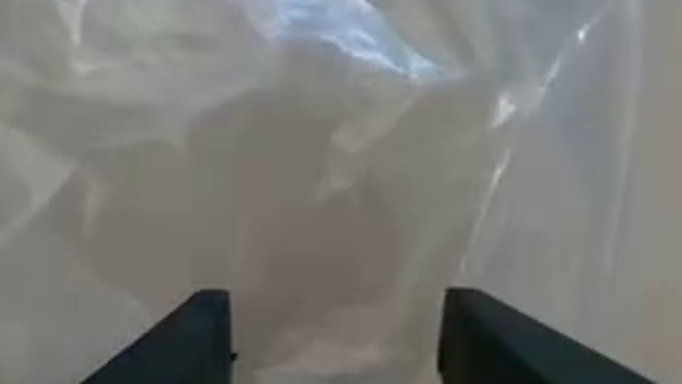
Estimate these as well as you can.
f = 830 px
Q: Work out how far the spot at (201, 328) is from the camera's viewpoint. Use cm. No need to be exact.
A: 9
Q: distance camera the spot at (60, 160)
Use cm. No need to be exact.
A: 13
Q: Distance of the spot at (201, 328) relative to the spot at (460, 129) (cm)? No need to be exact.
A: 6
Q: Checking: how far is the spot at (460, 129) from my camera right now (cm)? No need to be exact.
A: 13
Q: Please tell me the depth of the spot at (314, 382) as seen from the camera. Use cm. No need to be exact.
A: 12
Q: Camera distance of the spot at (344, 200) (cm)? No need to be exact.
A: 13
